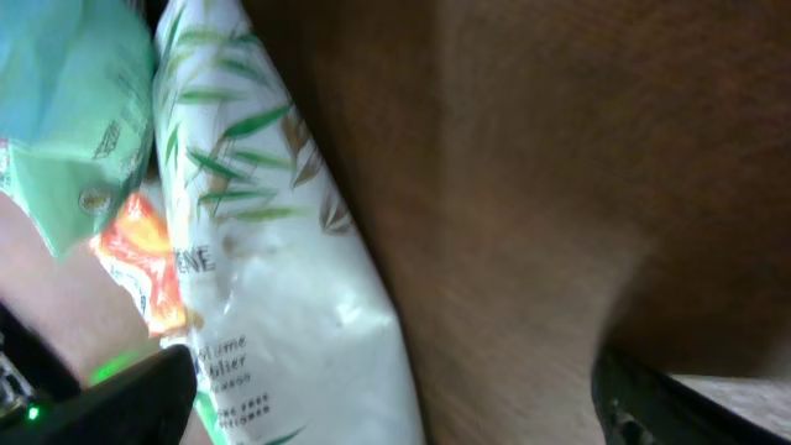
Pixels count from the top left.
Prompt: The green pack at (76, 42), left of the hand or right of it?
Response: I'm going with left.

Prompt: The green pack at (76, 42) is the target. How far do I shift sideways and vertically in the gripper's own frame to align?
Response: Move the gripper 8.8 cm to the left and 7.0 cm up.

